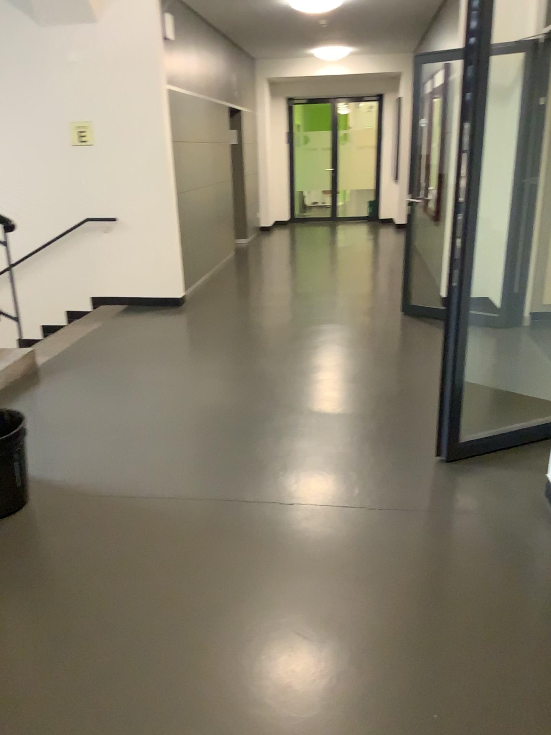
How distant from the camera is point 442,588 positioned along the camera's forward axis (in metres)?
2.18

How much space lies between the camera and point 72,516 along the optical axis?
8.75 ft

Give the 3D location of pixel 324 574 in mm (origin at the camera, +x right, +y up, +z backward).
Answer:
(186, -800, -2273)

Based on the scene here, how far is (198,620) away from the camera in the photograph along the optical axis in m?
2.06

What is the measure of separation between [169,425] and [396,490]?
140cm

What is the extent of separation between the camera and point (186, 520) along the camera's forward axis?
2629 mm

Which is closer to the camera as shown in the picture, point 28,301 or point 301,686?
point 301,686

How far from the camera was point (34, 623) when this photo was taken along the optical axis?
2062mm

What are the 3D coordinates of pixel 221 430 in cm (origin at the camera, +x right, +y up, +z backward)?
(-30, -40, -345)

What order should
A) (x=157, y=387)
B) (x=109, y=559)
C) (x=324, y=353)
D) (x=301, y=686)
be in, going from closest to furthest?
(x=301, y=686) → (x=109, y=559) → (x=157, y=387) → (x=324, y=353)

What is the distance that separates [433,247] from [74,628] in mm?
3185

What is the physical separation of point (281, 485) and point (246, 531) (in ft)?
1.27

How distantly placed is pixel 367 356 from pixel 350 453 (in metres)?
1.56

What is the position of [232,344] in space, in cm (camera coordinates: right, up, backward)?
(-34, 12, -498)

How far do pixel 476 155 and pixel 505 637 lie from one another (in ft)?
6.04

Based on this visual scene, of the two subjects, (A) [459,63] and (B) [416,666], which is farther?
(A) [459,63]

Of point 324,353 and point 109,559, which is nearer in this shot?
point 109,559

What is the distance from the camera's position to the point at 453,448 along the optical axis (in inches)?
119

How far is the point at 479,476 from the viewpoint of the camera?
9.52 ft

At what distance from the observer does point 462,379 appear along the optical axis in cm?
376

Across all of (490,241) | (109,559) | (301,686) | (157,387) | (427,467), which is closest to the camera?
(301,686)

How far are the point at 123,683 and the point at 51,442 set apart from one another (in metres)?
1.82

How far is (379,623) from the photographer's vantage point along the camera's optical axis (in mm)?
2027
